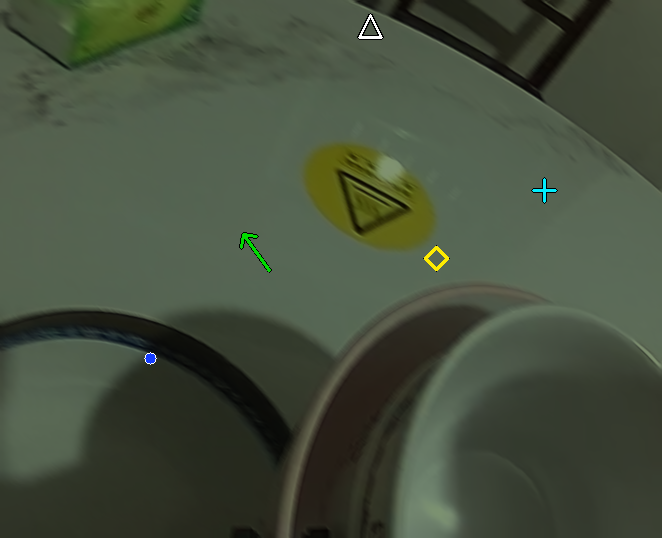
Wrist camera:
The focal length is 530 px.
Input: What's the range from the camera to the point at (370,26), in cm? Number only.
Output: 53.9
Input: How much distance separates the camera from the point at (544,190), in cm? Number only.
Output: 47.8
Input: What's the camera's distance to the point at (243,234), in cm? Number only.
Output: 30.5
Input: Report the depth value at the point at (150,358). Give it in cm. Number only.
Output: 21.2
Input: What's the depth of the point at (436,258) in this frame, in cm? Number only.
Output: 35.7
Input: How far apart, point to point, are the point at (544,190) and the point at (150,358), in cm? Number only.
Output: 40.4
